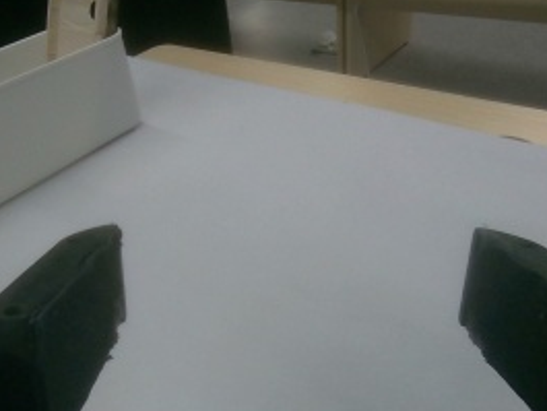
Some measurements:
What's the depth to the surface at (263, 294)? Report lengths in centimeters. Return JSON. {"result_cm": 27.5}
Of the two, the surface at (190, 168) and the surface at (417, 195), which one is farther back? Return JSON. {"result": "surface at (190, 168)"}
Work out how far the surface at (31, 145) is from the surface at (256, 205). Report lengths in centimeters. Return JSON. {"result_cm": 20.4}
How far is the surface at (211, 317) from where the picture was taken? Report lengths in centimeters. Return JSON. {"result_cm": 26.6}
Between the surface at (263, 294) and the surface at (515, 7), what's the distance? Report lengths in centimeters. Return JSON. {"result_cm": 160.9}
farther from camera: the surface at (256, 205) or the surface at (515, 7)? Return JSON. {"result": "surface at (515, 7)"}
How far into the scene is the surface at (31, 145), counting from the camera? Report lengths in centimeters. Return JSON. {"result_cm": 37.6}
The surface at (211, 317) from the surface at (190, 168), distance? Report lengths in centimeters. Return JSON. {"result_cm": 16.4}
